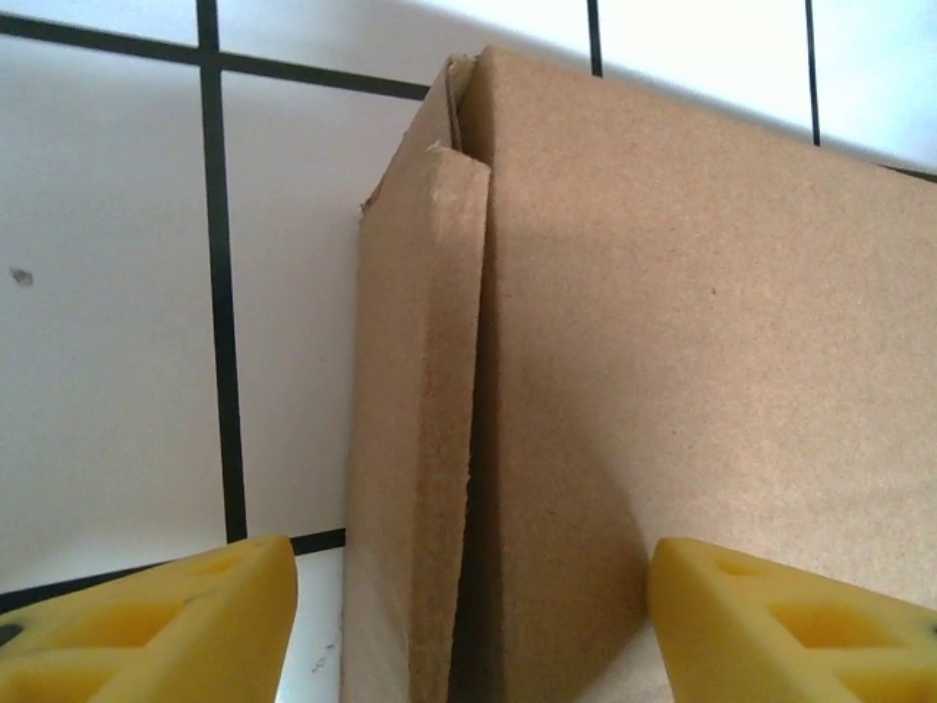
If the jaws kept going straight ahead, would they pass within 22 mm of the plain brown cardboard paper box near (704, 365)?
No

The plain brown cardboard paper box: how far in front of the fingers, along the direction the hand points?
About 26 mm

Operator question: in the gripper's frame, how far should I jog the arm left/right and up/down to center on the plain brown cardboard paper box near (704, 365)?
Right 43 mm, up 23 mm

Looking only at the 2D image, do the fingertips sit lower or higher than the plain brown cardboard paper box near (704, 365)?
Lower

